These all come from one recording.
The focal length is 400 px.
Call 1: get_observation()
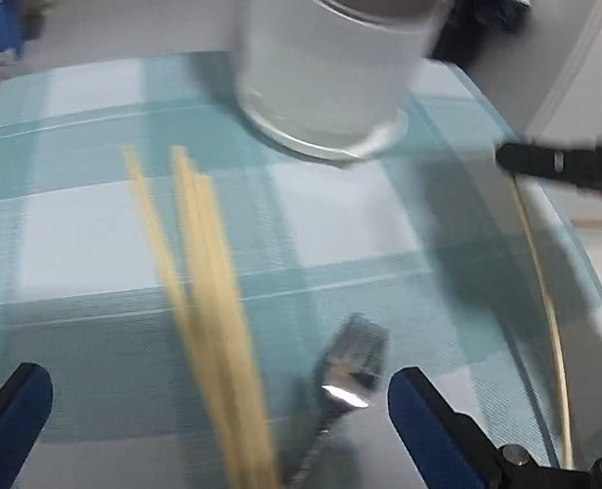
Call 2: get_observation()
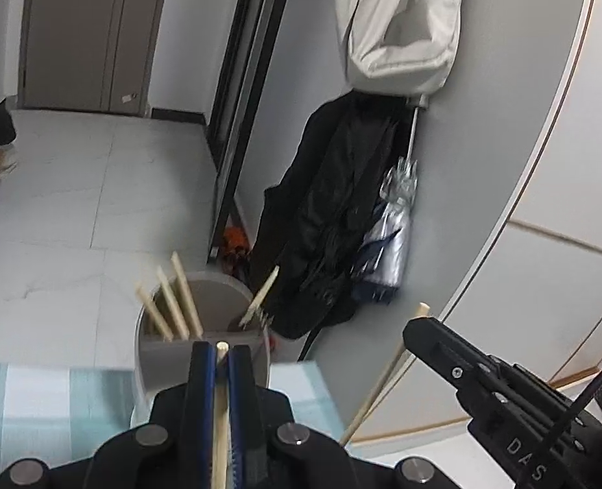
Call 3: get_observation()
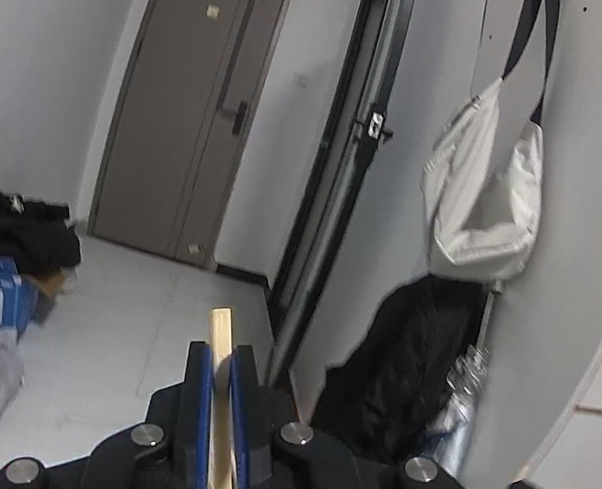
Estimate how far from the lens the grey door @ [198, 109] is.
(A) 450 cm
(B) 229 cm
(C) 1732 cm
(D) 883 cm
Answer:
B
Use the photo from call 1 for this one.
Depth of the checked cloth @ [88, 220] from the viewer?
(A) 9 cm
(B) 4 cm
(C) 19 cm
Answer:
C
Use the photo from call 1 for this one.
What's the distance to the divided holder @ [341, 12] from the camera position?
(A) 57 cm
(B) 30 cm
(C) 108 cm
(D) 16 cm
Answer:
D
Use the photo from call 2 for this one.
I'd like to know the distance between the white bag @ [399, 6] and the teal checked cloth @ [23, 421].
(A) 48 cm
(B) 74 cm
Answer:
B
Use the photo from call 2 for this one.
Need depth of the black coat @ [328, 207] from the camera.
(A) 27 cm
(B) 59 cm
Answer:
B
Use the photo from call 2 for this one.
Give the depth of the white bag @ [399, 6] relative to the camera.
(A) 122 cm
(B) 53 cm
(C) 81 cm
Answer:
B
